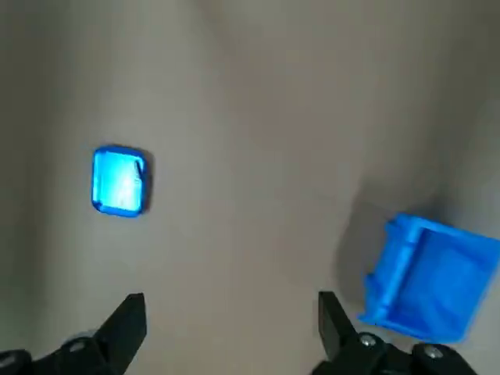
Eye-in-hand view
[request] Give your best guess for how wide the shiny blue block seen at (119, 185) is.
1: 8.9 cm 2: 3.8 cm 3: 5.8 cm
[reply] 1: 8.9 cm
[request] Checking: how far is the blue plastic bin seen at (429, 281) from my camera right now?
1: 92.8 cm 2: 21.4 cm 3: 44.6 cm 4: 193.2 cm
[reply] 3: 44.6 cm
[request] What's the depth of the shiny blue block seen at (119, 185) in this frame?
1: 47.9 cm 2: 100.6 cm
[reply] 1: 47.9 cm
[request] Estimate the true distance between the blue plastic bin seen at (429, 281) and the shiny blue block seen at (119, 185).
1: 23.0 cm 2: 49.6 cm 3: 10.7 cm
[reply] 2: 49.6 cm
